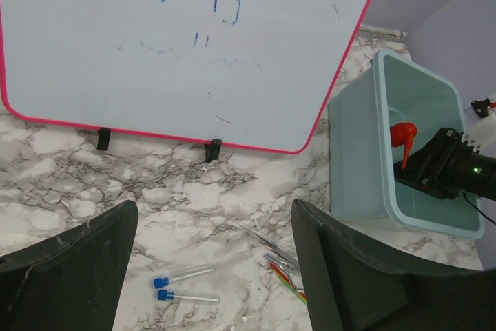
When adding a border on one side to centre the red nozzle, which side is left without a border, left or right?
left
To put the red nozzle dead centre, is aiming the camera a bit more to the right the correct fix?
yes
